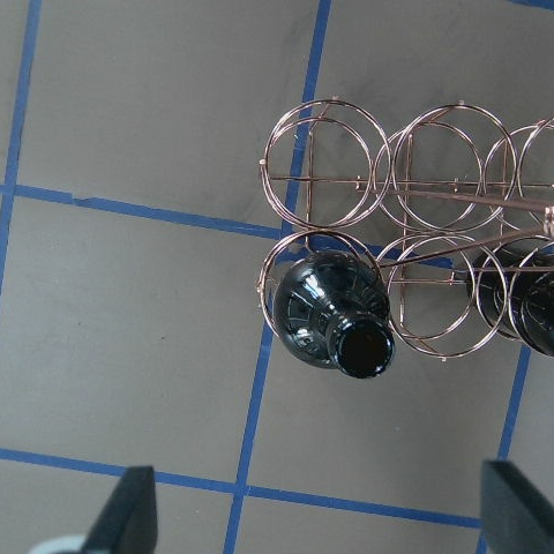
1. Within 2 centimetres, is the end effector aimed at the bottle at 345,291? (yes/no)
No.
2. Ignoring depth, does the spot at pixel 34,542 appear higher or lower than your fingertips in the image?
The spot at pixel 34,542 is lower in the image.
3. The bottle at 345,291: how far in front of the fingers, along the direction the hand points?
14.9 centimetres along the approach axis.
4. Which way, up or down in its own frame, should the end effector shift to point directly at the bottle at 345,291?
Move up.
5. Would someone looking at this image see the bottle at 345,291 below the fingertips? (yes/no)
No.
